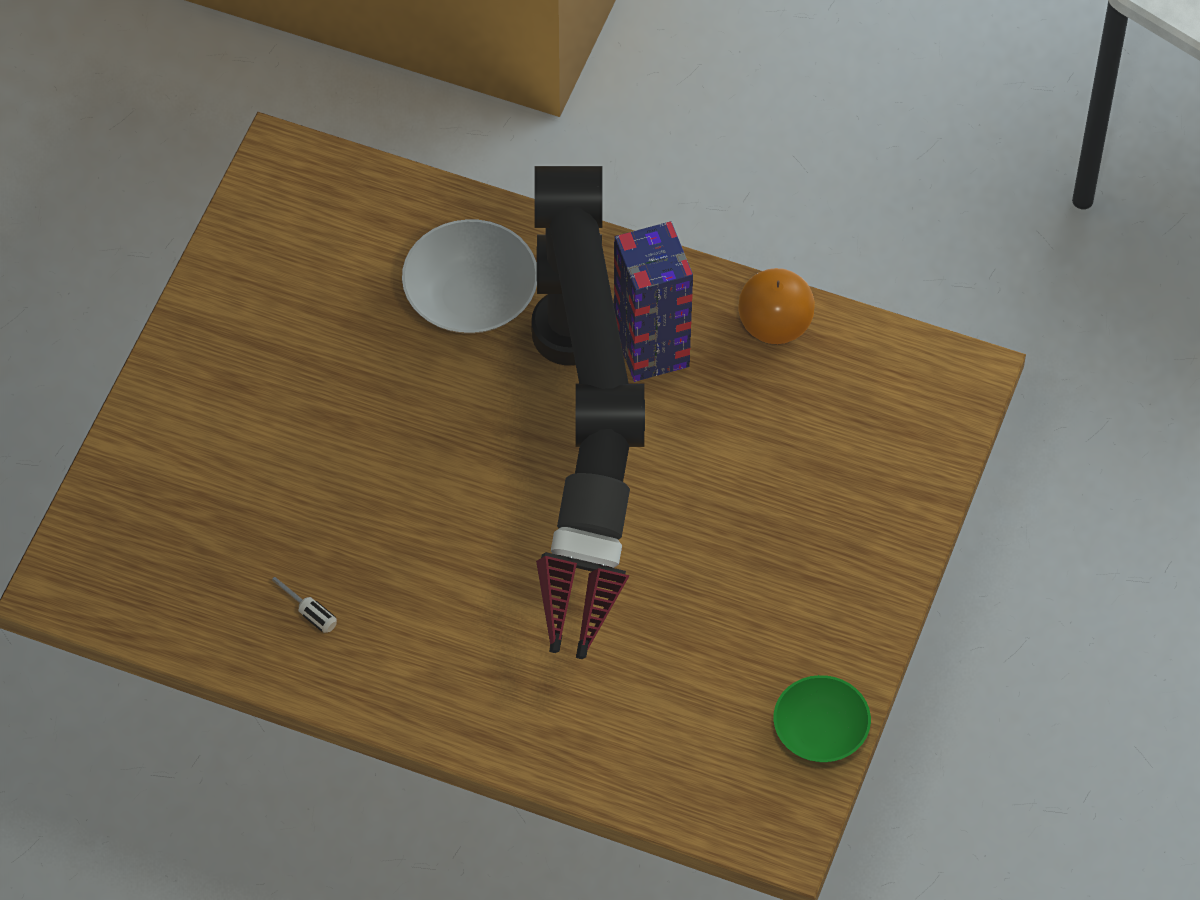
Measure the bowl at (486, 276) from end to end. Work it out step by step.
Physical span: about 14.9 cm
Edges: (402, 276), (536, 276)
Apparent span = 536 - 402 = 134 px
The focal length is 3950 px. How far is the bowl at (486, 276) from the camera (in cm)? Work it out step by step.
Depth = focal length * physical span / apparent span = 3950 * 14.9 / 134 = 439.2 cm
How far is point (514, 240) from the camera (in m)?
4.394
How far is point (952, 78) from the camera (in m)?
5.327
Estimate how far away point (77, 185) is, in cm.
523.2
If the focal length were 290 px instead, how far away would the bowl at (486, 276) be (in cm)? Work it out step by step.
Depth = focal length * physical span / apparent span = 290 * 14.9 / 134 = 32.2 cm
